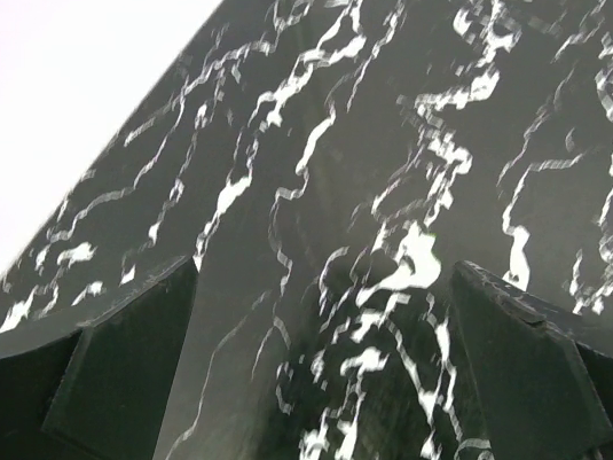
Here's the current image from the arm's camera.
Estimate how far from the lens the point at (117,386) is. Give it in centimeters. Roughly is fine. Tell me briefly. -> From the lens, the point at (117,386) is about 10 centimeters away.
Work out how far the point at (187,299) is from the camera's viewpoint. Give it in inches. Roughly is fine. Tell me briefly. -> The camera sees the point at (187,299) at a depth of 6 inches.
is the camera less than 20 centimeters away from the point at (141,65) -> no
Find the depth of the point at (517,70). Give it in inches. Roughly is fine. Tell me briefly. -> The distance from the camera to the point at (517,70) is 12 inches.
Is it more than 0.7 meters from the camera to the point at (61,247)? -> no
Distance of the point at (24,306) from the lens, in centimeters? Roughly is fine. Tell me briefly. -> Seen from the camera, the point at (24,306) lies at a depth of 27 centimeters.
